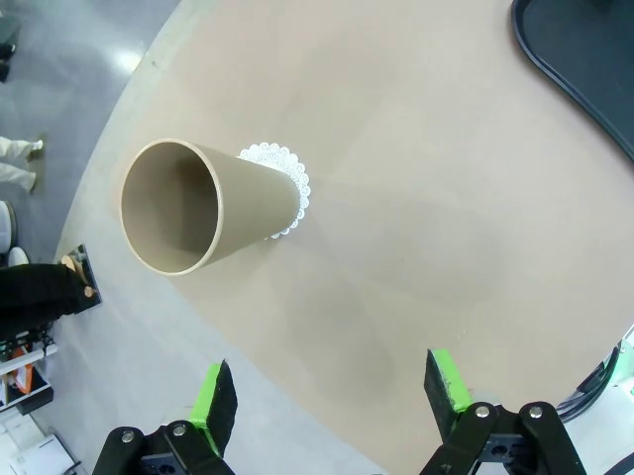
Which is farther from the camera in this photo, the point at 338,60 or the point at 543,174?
the point at 338,60

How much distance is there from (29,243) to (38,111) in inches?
34.72

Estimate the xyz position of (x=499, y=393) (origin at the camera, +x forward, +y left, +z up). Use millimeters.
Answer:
(310, -189, -155)

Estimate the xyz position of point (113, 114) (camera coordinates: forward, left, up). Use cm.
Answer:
(148.5, 98.3, 62.2)

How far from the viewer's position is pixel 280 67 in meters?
0.334

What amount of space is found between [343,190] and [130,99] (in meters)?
1.549

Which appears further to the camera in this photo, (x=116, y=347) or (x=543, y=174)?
(x=116, y=347)

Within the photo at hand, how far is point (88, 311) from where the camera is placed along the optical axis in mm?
1684

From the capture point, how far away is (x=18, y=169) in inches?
63.86

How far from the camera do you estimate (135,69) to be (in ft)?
4.699

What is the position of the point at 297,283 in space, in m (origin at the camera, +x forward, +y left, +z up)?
(0.359, 0.017, -0.042)

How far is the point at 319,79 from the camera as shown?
32.5cm

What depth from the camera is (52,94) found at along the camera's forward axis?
1654 millimetres

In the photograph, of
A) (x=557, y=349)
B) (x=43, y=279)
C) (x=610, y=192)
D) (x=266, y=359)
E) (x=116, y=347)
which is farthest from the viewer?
(x=116, y=347)

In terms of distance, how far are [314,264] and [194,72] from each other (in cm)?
25.6

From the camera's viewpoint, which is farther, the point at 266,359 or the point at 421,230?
the point at 266,359

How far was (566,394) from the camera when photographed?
0.939ft

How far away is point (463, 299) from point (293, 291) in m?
0.167

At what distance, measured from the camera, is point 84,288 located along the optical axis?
168.4 cm

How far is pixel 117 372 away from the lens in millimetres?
1676

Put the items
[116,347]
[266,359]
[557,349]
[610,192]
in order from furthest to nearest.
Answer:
[116,347]
[266,359]
[557,349]
[610,192]

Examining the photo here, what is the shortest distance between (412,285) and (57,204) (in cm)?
210.9

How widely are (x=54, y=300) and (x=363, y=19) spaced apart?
190.2cm
